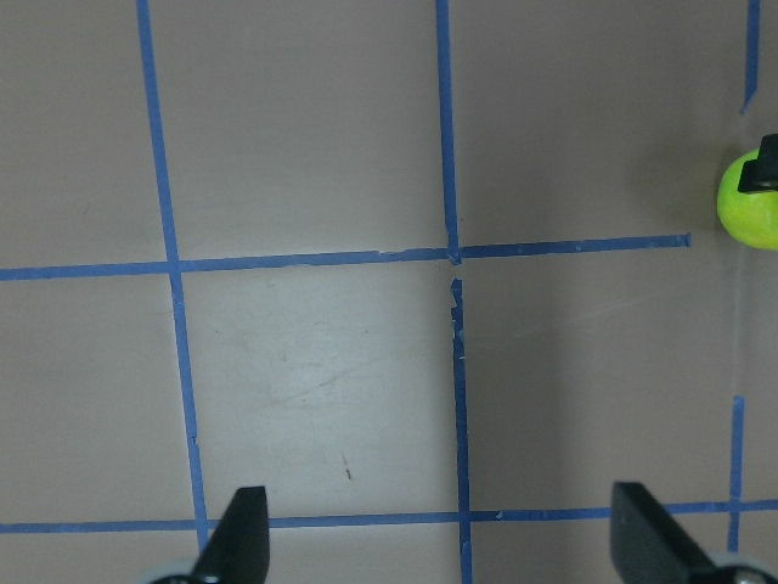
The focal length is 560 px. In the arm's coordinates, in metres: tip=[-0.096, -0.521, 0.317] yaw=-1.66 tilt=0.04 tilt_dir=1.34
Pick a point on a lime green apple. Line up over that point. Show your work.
Lime green apple: pixel (747, 213)
Spot straight below the gripper: (423, 320)
Gap right in the picture ≈ 0.239 m
Gap up in the picture ≈ 0.084 m
Picture right, in the arm's axes = (cos(yaw), sin(yaw)) = (cos(-1.66), sin(-1.66)) = (-0.089, -0.996)
Picture up, in the arm's axes = (-sin(yaw), cos(yaw)) = (0.996, -0.089)
Move = gap right * picture right + gap up * picture up = 0.239 * (-0.089, -0.996) + 0.084 * (0.996, -0.089) = (0.062, -0.246) m
Target = tip + move = (-0.096, -0.521) + (0.062, -0.246) = (-0.034, -0.767) m
Distance to move = sqrt(0.062^2 + (-0.246)^2) = 0.254 m
Lined up before the move (within 0.02 m)? 0.254 >= 0.02, so no
